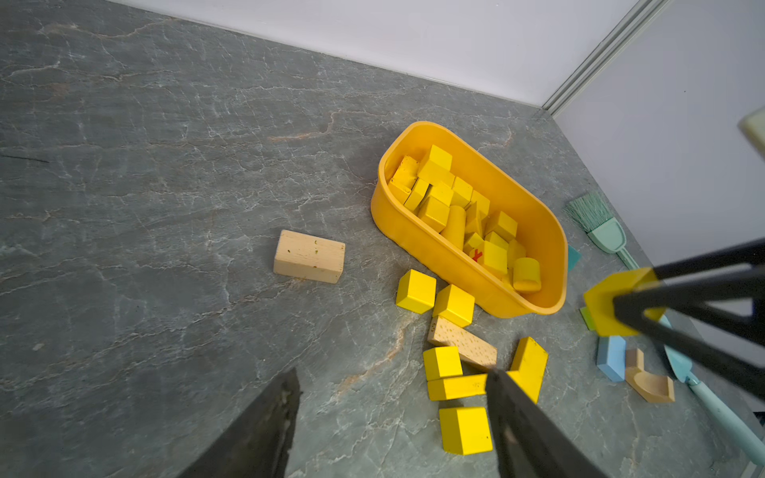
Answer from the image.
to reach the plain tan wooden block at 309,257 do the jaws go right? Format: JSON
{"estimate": false}
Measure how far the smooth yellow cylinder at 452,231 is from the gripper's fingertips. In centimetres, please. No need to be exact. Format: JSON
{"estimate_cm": 25}
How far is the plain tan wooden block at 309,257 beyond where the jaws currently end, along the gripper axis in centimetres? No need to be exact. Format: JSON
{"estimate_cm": 14}
